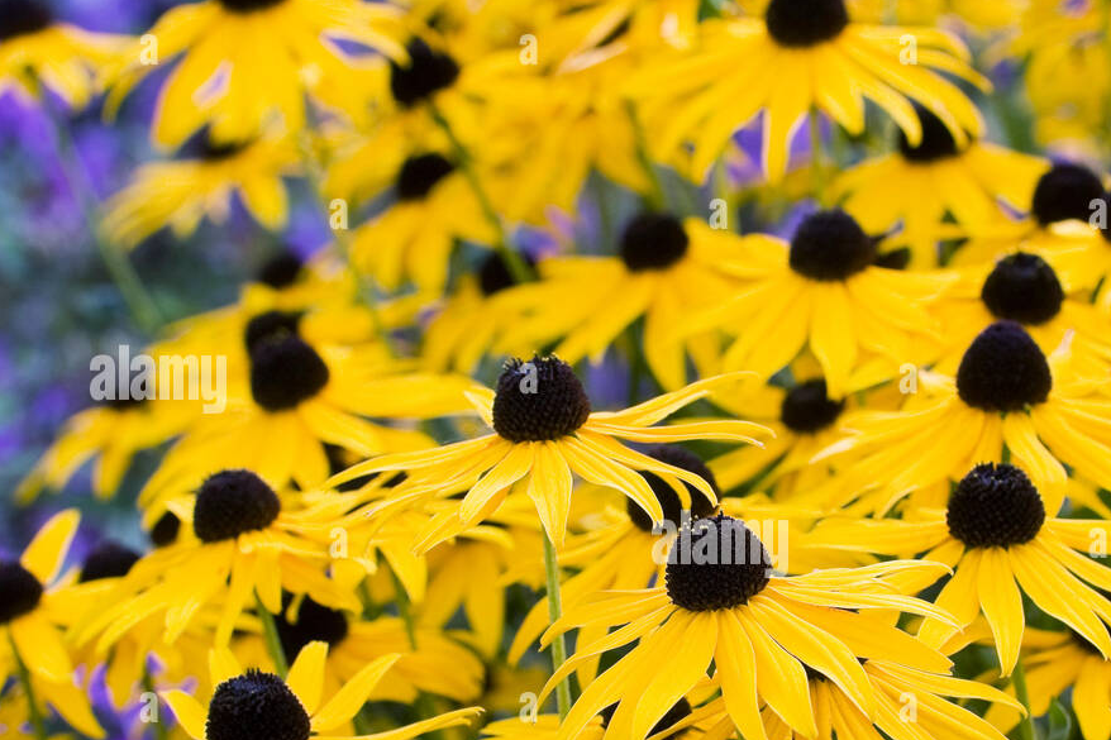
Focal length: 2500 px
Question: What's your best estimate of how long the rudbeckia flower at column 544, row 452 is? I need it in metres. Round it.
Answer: 0.07 metres

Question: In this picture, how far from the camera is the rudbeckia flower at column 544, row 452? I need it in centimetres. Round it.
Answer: 41 centimetres

